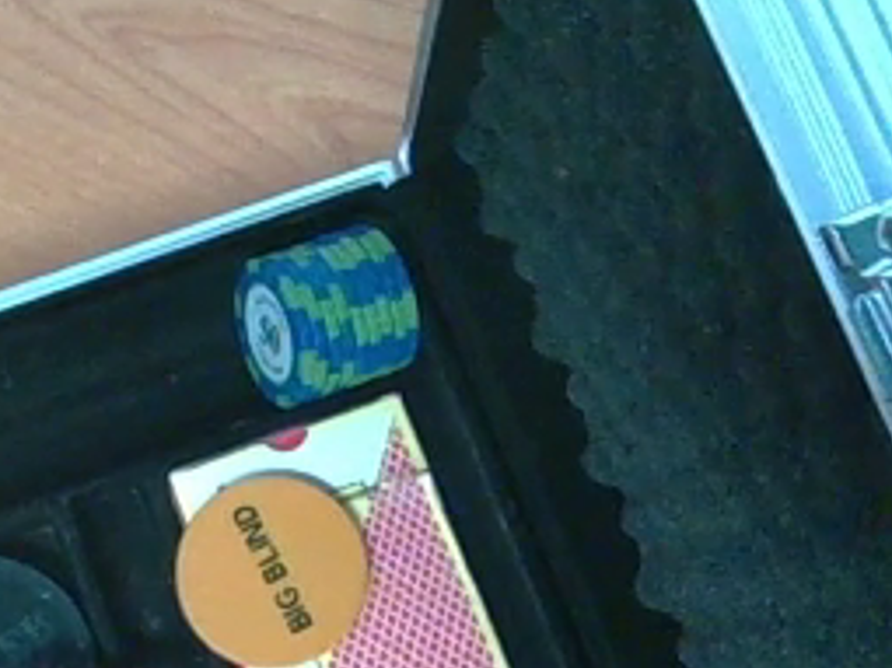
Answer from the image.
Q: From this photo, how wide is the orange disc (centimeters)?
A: 4.9
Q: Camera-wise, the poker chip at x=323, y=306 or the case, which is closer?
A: case
